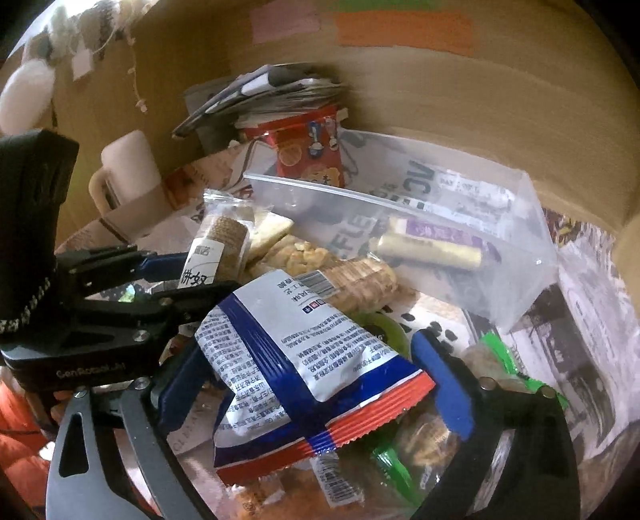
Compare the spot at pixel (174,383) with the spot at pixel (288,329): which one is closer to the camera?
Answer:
the spot at pixel (174,383)
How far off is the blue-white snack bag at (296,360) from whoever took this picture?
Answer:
83 millimetres
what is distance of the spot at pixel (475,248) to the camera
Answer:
127 millimetres
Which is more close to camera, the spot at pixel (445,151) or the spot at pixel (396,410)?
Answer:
the spot at pixel (396,410)
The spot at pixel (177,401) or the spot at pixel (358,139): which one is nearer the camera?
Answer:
the spot at pixel (177,401)
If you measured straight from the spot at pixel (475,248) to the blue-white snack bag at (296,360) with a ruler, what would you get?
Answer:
122 millimetres
